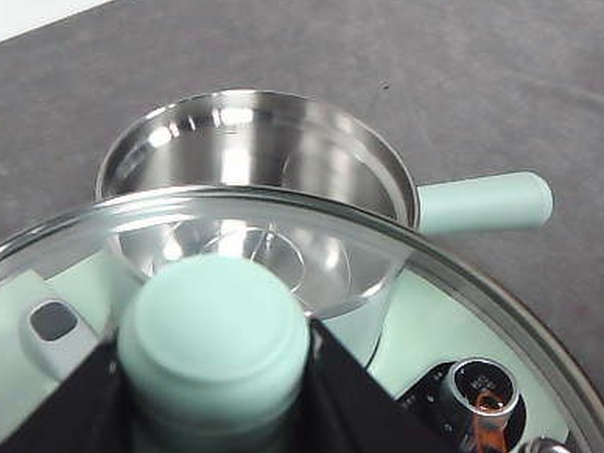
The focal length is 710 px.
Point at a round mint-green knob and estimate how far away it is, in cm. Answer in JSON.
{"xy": [212, 341], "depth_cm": 10.3}
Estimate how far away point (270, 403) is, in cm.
10.0
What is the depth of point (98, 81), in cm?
64.2
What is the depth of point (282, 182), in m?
0.383
